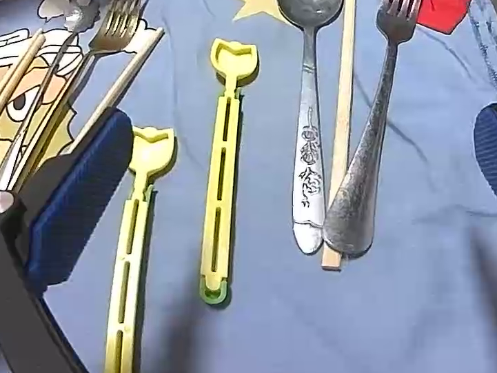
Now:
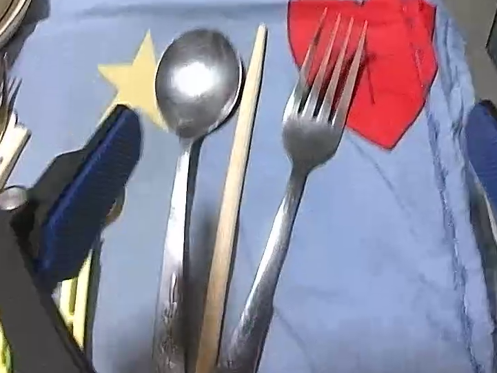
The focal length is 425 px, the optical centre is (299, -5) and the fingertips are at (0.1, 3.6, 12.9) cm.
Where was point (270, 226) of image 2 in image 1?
[377, 73]
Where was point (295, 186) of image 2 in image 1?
[391, 51]
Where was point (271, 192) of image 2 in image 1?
[375, 55]
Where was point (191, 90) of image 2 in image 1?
out of view
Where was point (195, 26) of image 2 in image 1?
out of view
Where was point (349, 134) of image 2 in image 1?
[419, 26]
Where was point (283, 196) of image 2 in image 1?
[384, 57]
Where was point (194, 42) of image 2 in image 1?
out of view
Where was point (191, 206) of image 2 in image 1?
[316, 67]
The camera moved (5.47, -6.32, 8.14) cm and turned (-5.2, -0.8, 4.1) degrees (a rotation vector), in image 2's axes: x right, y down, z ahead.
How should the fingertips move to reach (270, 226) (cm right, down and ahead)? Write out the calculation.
In image 1: (377, 73)
Lens distortion: too large to triangulate
Depth ~ 13.3 cm
Right of the camera ~ -1.0 cm
Down from the camera ~ 8.1 cm
From the fingertips = (right, down, depth) - fingertips = (-1.0, 8.1, 13.3) - (0.1, 3.6, 12.9) = (-1.1, 4.5, 0.4) cm
Would closing now pinch that exact spot? no
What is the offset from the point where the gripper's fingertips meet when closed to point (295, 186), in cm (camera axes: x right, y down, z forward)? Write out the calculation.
In image 1: (391, 51)
Lens distortion: noticeable, but triangulation still works here
Without the rotation = (391, 51) rotated by (5.2, 0.8, -4.1) degrees = (399, 5)
Parallax in y = 5 - 186 = -181 px
Pixels from centre = 5 - (-5) = 10 px
Depth = (focal length * move down - pixels from centre * move ahead) / parallax = (425 * (-6.32) - 10 * 8.14) / (-181) = (-2686 - 81.4) / (-181) = -2767.4 / (-181) = 15.3 cm
Right of the camera ~ -0.2 cm
Down from the camera ~ 7.4 cm
From the fingertips = (right, down, depth) - fingertips = (-0.2, 7.4, 15.3) - (0.1, 3.6, 12.9) = (-0.3, 3.8, 2.4) cm
Would closing now pinch that exact spot? no
